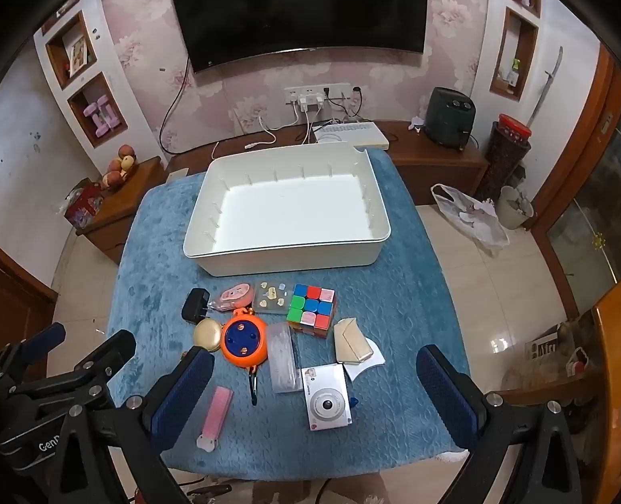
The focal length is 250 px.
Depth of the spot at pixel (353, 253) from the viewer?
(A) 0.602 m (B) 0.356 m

B

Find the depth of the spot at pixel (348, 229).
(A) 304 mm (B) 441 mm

B

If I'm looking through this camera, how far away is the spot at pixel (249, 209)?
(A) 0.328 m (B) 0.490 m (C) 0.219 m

B

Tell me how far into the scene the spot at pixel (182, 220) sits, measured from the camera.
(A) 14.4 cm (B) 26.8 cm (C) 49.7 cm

C

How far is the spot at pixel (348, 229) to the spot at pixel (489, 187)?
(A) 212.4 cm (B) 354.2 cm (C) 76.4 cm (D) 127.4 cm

D

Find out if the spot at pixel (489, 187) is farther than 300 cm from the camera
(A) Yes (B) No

B

